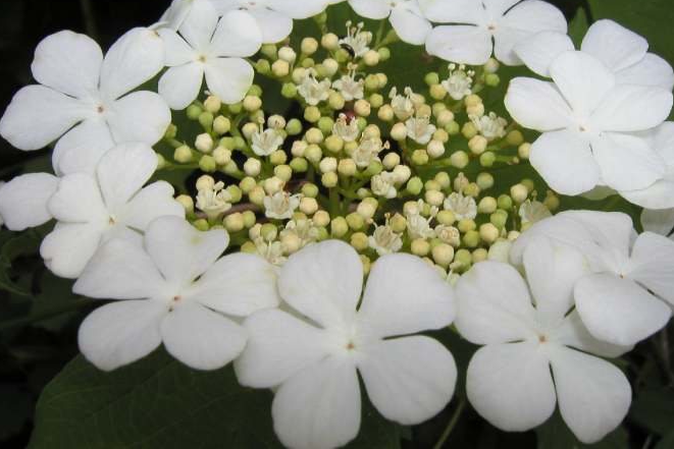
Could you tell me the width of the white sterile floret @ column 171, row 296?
2.0 cm
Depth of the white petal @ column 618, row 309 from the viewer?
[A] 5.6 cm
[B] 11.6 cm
B
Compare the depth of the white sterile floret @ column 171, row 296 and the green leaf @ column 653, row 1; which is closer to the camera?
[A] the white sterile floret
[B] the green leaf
A
